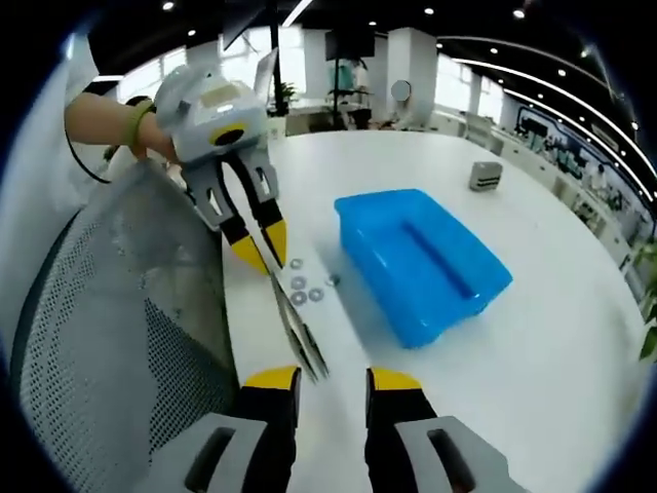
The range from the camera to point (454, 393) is thirteen centimetres.
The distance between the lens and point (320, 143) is fifty-eight centimetres.
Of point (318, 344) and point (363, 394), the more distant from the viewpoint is point (318, 344).
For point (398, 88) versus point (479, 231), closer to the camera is point (479, 231).
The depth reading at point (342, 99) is one hundred seventy-eight centimetres.
